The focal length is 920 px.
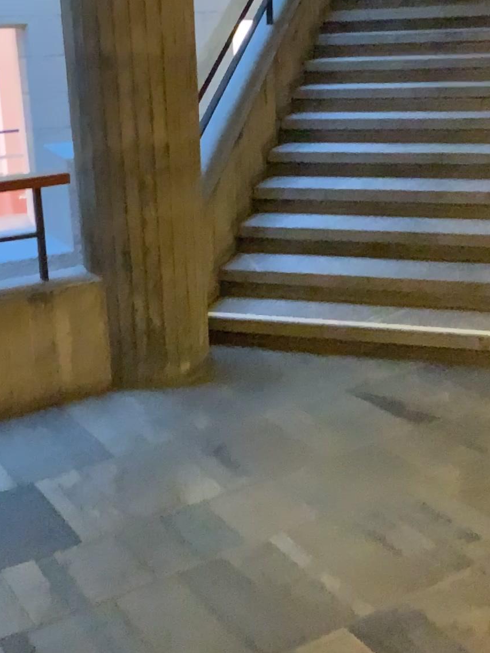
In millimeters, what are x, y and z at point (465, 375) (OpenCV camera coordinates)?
(955, 210, 4007)

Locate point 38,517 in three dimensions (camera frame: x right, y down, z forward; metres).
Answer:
(-0.66, 0.60, 2.97)

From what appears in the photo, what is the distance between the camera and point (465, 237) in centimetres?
461

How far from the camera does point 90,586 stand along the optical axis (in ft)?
8.56

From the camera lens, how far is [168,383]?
399cm

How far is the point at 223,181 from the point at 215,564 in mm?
2484

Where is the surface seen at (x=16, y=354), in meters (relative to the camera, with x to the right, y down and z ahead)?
(-0.93, 0.11, 3.75)

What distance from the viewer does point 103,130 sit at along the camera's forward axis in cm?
361

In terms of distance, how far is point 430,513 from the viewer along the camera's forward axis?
2.94m

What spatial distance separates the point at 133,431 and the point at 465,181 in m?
2.43

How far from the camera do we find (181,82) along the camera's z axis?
367cm

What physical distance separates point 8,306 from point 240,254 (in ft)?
5.06

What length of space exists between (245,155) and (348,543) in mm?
2652

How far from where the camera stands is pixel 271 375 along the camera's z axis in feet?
13.5

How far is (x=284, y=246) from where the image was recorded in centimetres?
483

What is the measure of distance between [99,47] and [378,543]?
2.13 m

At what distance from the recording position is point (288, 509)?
299 cm
